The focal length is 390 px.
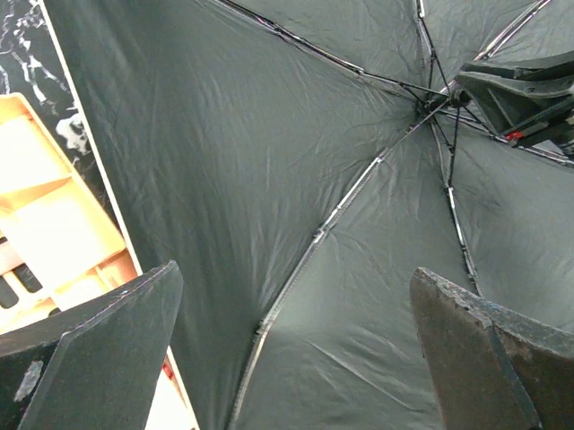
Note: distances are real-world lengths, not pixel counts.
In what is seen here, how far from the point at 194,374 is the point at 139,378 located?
0.322m

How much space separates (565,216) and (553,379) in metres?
0.682

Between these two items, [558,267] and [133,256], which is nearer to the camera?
[133,256]

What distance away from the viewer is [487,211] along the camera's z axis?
0.555 metres

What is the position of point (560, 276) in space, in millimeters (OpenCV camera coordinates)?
(430, 97, 590)

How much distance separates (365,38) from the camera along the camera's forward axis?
0.516 m

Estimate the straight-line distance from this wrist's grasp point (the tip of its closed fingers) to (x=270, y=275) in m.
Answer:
0.296

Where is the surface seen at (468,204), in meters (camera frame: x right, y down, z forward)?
(0.260, -0.015, 0.545)

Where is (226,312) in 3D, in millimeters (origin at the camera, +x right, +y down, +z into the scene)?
(-65, 105, 420)

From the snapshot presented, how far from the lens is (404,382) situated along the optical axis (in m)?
0.482

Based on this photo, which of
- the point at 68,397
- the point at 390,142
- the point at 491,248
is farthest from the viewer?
the point at 491,248

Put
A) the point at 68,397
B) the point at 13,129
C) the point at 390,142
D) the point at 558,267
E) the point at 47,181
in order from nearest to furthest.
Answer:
the point at 68,397
the point at 47,181
the point at 13,129
the point at 390,142
the point at 558,267

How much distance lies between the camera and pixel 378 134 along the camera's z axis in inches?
19.96

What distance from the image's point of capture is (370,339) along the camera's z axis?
1.551 ft

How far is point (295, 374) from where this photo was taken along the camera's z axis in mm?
438

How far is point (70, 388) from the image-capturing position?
7.7cm

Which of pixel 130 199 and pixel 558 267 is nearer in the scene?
pixel 130 199

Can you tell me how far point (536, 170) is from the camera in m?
0.597

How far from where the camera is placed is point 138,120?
0.411m

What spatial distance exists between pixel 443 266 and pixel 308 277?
0.199 m

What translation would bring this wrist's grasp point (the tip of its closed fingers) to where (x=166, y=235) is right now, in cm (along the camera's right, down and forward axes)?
(-12.8, 0.2, 25.9)

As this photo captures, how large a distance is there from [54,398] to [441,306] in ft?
0.311

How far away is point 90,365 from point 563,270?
2.306 ft

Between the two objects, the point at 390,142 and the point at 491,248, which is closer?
the point at 390,142

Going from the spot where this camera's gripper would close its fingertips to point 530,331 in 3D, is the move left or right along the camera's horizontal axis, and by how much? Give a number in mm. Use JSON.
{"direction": "right", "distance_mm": 48}

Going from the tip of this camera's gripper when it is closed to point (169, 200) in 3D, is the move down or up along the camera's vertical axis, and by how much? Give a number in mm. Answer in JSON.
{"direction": "up", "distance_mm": 35}

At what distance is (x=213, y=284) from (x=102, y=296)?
32.2cm
